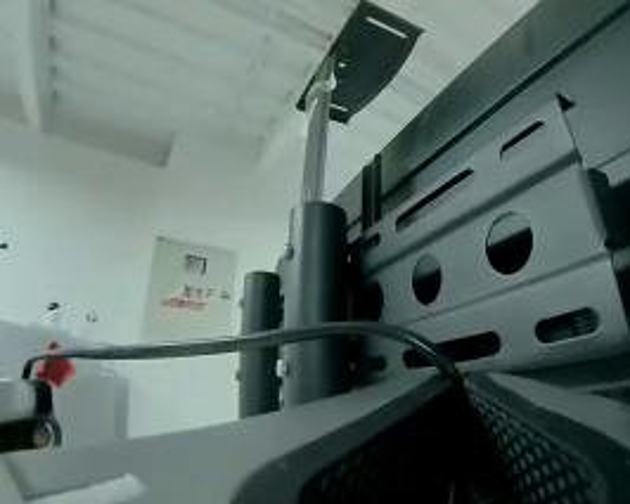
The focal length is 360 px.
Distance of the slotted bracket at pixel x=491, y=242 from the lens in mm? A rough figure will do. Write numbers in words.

one hundred fifty-nine millimetres

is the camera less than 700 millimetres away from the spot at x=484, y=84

yes

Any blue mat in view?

no

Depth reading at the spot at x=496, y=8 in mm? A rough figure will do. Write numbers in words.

one thousand three hundred two millimetres

